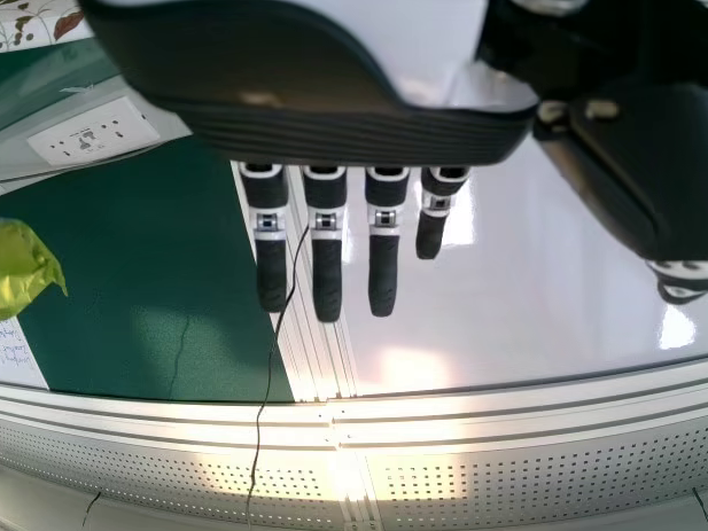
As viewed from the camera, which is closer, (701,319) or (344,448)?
(701,319)

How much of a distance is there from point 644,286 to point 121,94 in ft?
2.262

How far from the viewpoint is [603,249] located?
0.508 meters

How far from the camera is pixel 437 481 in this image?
2.321 feet

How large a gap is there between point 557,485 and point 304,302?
21.31 inches

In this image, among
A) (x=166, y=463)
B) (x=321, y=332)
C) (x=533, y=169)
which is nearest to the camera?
(x=533, y=169)

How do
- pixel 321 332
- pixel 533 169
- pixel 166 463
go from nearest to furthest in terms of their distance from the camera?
pixel 533 169
pixel 321 332
pixel 166 463

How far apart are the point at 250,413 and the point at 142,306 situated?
0.797 feet

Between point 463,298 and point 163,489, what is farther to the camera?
point 163,489

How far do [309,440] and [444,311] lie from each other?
0.323 m

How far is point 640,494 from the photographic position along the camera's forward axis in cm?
67.9

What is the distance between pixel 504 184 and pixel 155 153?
1.449ft

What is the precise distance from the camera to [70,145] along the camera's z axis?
51.5 cm

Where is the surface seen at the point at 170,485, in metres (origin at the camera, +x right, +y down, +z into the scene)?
(-0.392, 0.469, 0.847)

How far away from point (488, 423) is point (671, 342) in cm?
30.0

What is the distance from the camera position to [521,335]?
22.67 inches

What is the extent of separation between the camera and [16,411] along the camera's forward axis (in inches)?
34.18

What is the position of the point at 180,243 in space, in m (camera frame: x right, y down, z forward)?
(-0.241, -0.030, 0.603)

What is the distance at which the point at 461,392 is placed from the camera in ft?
2.062

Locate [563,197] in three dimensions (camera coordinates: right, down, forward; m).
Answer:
(0.246, -0.079, 0.491)

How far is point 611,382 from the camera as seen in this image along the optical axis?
0.580 m

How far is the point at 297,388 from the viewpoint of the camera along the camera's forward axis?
67.6cm
